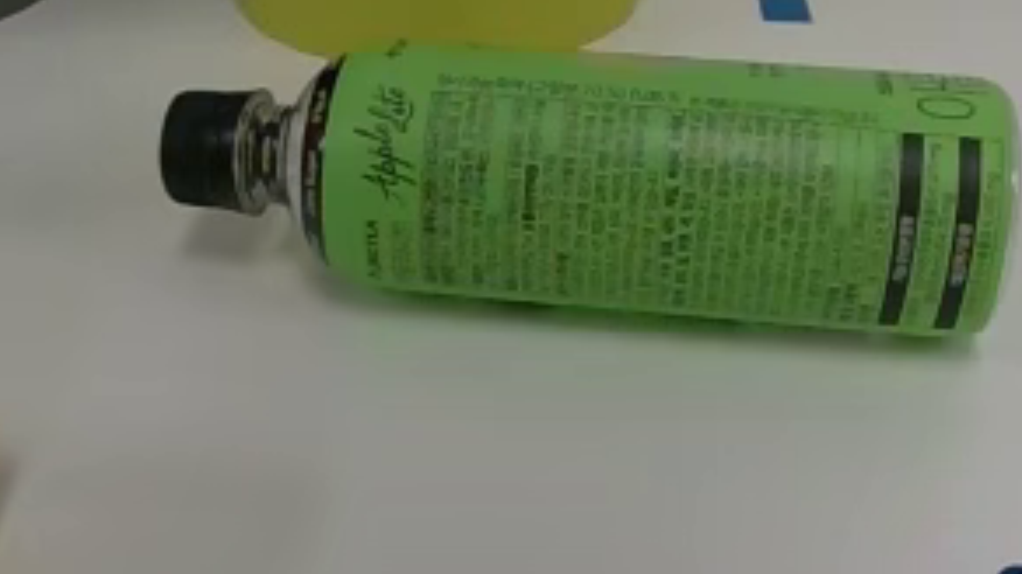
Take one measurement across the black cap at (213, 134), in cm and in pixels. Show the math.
Actual span ~ 2.9 cm
Opposite edges: (213, 92), (213, 208)
Span in pixels = 208 - 92 = 116 px
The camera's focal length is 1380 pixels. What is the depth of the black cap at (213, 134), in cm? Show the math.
Distance from the camera = focal length * actual span / span in pixels = 1380 * 2.9 / 116 = 34.5 cm
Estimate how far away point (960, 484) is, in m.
0.30
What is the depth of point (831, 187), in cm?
30.9
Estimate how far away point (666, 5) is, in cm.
53.3
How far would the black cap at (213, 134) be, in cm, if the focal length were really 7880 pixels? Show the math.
Distance from the camera = focal length * actual span / span in pixels = 7880 * 2.9 / 116 = 197.0 cm
